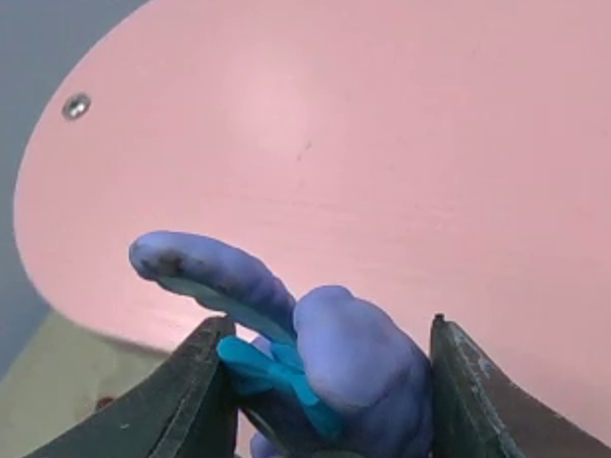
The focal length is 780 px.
- Depth to the spot at pixel (28, 32), please. Roughly is fine.
- 0.74 metres.
- Depth to the spot at pixel (564, 123), please. Roughly is fine.
- 0.23 metres.
- Depth to the spot at pixel (270, 332), please. Roughly is fine.
- 0.13 metres.
- Depth to the spot at pixel (413, 455), please. Roughly is fine.
- 0.14 metres.
- Depth to the spot at pixel (473, 12), please. Roughly is fine.
- 0.27 metres.
- Depth to the spot at pixel (498, 125), please. Roughly is fine.
- 0.24 metres.
- Tell me the distance between the camera and the spot at pixel (22, 409). Roughly is fine.
- That's 0.72 metres.
